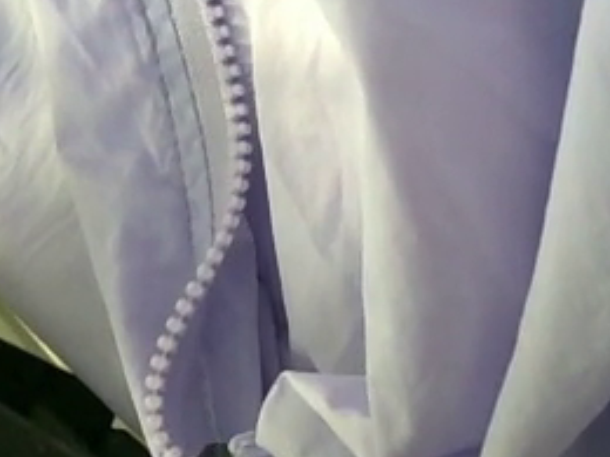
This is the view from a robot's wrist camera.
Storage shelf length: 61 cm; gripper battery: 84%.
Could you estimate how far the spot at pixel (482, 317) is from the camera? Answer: Roughly 0.124 m.
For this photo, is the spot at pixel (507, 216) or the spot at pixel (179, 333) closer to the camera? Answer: The spot at pixel (507, 216).
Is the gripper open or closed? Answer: I can't tell, because the gripper can't be made out clearly in this photo.
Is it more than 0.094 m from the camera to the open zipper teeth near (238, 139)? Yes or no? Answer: Yes.
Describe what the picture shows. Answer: It is a close-up of pale, whitish-lavender fabric with loose folds, stitched seams and a curving row of chunky zipper teeth.
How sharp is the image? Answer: The image is rather soft and slightly blurry, with little fine detail.
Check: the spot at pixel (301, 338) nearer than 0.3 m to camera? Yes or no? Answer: Yes.
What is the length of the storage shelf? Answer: The storage shelf is 61 cm long.
